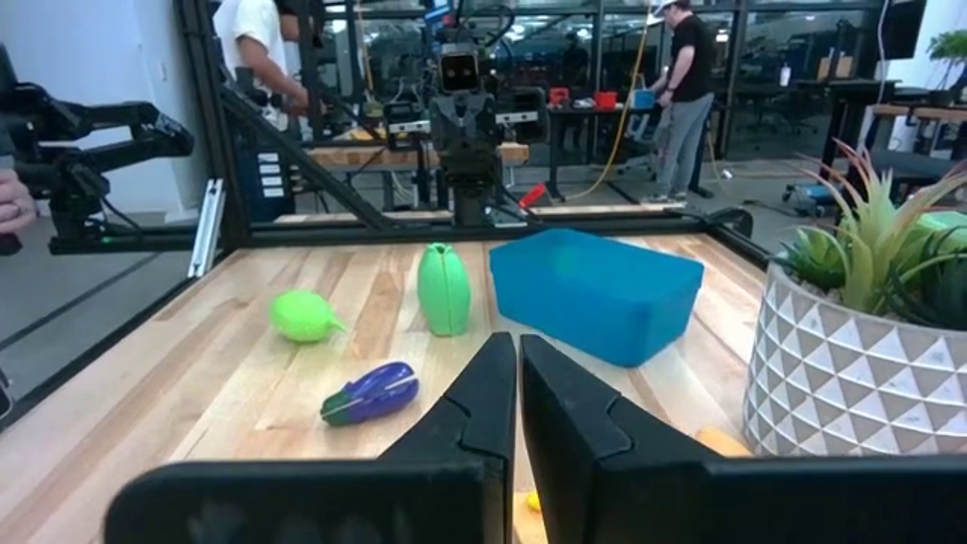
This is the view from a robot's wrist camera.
Describe the glossy purple plastic toy eggplant's position with the gripper's fingertips as the reference point: three values x, y, z in inches, camera axes x right, y down, z forward. -3.5, 2.8, 9.9
where's the blue tupperware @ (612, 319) relative to the fingertips? xyz in inches, axes x right, y down, z forward 4.0, 0.8, 12.3
